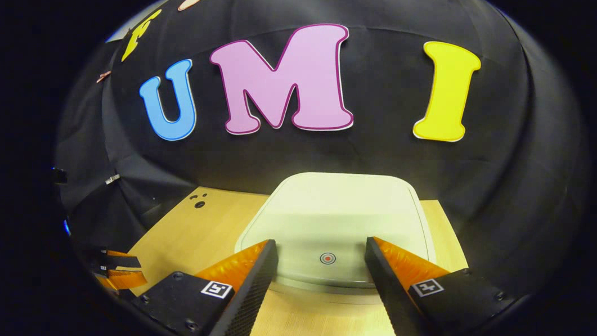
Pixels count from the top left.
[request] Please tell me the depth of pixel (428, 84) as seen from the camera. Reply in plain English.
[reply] Roughly 27.8 centimeters from the viewpoint.
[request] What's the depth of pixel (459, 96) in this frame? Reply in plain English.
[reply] I'd estimate 26.0 centimeters.
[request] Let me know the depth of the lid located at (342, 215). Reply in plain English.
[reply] 19.1 centimeters.
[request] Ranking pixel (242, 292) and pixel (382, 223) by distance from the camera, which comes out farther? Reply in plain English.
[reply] Pixel (382, 223).
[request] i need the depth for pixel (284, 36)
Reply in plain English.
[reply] Somewhere near 29.9 centimeters.
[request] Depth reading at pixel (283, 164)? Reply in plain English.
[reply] About 54.4 centimeters from the camera.
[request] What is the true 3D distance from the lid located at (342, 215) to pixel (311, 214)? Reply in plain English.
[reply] About 3.6 centimeters apart.
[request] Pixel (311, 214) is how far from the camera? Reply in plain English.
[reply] Maybe 20.0 centimeters.
